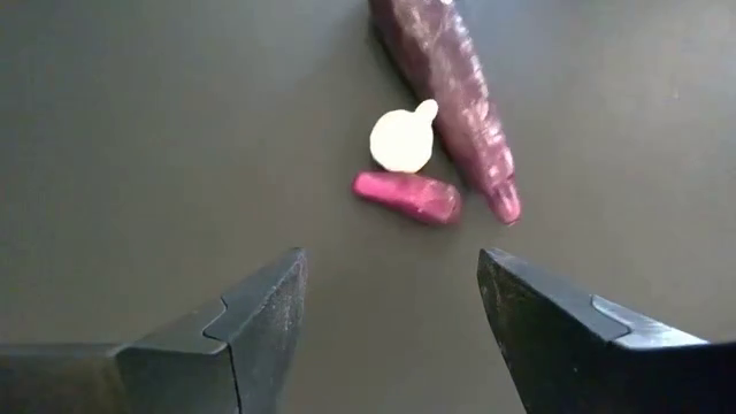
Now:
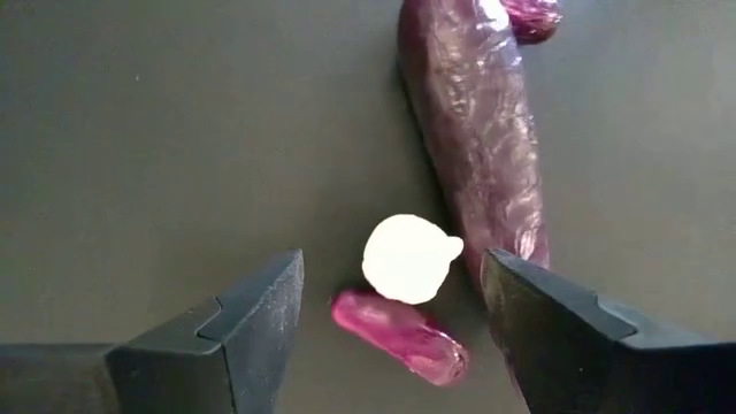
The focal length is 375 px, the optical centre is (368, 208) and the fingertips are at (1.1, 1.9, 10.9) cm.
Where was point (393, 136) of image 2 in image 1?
[377, 75]
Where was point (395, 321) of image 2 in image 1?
[401, 183]
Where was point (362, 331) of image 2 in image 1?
[378, 194]
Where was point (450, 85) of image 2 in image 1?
[411, 20]
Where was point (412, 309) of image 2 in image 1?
[413, 175]
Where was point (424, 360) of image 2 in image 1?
[429, 202]
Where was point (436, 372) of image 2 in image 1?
[439, 208]
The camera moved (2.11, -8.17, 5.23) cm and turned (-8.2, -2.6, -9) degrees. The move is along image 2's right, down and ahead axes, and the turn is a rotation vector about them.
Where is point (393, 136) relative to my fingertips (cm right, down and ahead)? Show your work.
In image 1: (377, 75)
Lens distortion: small
With the camera's turn undone = (377, 75) rotated by (8.2, 2.6, 9) degrees = (422, 15)
Shift in y = 15 - 136 = -121 px
Pixels from centre = 15 - 208 = -193 px
Depth = (focal length · move down - pixels from centre · move ahead) / shift = (375 · (-8.17) - (-193) · 5.23) / (-121) = (-3063.75 - (-1009.39)) / (-121) = -2054.36 / (-121) = 17.0 cm
Right of the camera = (x - centre x) · depth / focal length = (393 - 368) · 17.0 / 375 = 1.1 cm
Down from the camera = (y - centre y) · depth / focal length = (136 - 208) · 17.0 / 375 = -3.3 cm
Offset = (right, down, depth) - fingertips = (1.1, -3.3, 17.0) - (1.1, 1.9, 10.9) = (0.0, -5.2, 6.1) cm
Between the fingers? no
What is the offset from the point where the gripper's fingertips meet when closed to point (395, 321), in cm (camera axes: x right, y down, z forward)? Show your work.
In image 1: (401, 183)
Lens distortion: small
With the camera's turn undone = (401, 183) rotated by (8.2, 2.6, 9) degrees = (427, 135)
Shift in y = 135 - 321 = -186 px
Pixels from centre = 135 - 208 = -73 px
Depth = (focal length · move down - pixels from centre · move ahead) / shift = (375 · (-8.17) - (-73) · 5.23) / (-186) = (-3063.75 - (-381.79)) / (-186) = -2681.96 / (-186) = 14.4 cm
Right of the camera = (x - centre x) · depth / focal length = (395 - 368) · 14.4 / 375 = 1.0 cm
Down from the camera = (y - centre y) · depth / focal length = (321 - 208) · 14.4 / 375 = 4.3 cm
Offset = (right, down, depth) - fingertips = (1.0, 4.3, 14.4) - (1.1, 1.9, 10.9) = (-0.1, 2.4, 3.5) cm
Between the fingers? no
